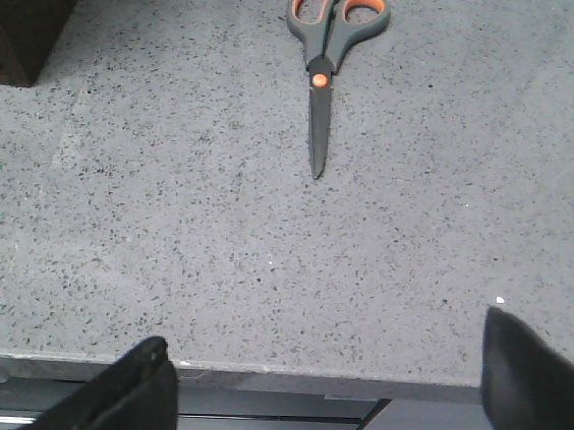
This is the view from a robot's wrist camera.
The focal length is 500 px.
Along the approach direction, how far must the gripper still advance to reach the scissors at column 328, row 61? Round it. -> 28 cm
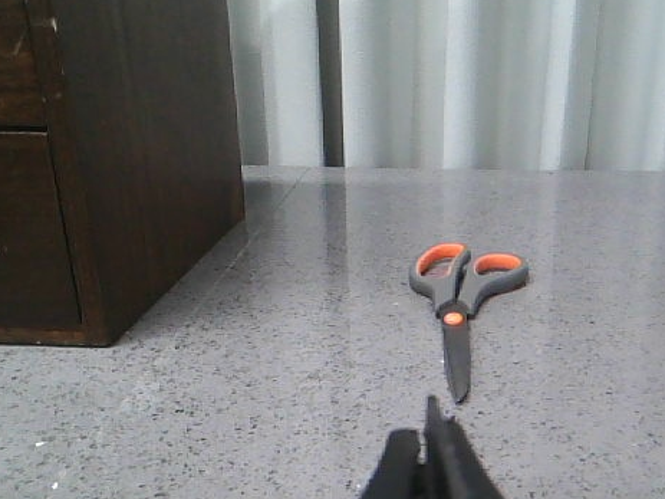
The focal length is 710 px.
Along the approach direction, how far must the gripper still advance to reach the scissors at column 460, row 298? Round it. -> 30 cm
